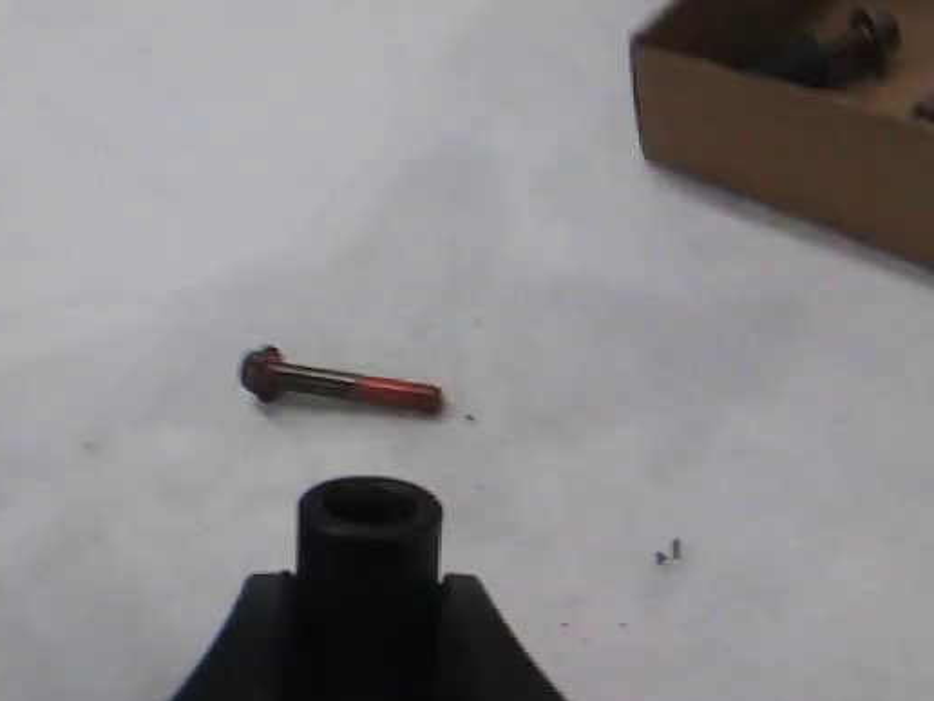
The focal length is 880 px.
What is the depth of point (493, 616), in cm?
10.0
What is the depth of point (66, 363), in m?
0.36
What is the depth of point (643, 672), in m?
0.22
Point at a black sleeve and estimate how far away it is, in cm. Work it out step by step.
Pixel: (368, 634)
Edge pixels: (294, 626), (437, 631)
Apparent span = sqrt((437 - 294)^2 + (631 - 626)^2) = 143 px
Actual span: about 1.6 cm
Depth = focal length * actual span / apparent span = 880 * 1.6 / 143 = 9.8 cm
